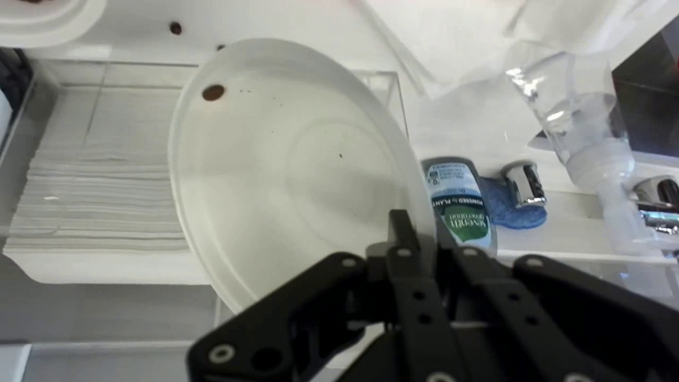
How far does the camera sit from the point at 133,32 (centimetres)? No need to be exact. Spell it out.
Thirty centimetres
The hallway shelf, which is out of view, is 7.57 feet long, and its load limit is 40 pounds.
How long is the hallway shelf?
7.57 feet
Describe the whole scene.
A black gripper holds a white oval dish or lid with a small brown bit on it. Behind it are a clear container with a stack of white papers or napkins, a soap bottle with a blue and green label, a blue cloth and a clear pump bottle. A few dark bits lie on the white surface near the top.
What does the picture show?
A black gripper is holding a white dish above a white surface with bottles, a blue cloth and a stack of white papers or napkins.
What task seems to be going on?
The gripper seems to be moving or emptying a white dish.
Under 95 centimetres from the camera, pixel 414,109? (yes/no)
Yes
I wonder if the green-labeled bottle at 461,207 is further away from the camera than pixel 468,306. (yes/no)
Yes
